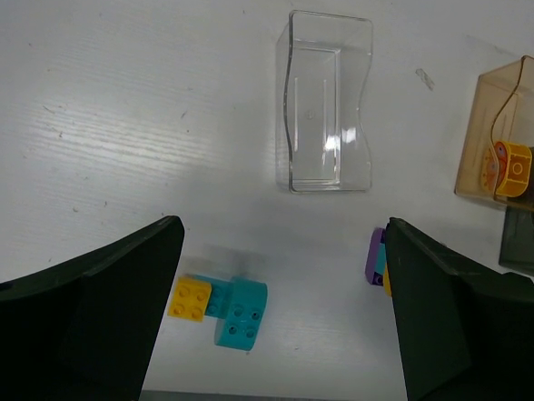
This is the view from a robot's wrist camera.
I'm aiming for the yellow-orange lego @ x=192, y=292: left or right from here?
Left

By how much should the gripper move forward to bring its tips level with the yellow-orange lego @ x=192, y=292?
1.8 inches

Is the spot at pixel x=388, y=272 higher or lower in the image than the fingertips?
Lower

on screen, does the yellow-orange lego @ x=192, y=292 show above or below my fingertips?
Below

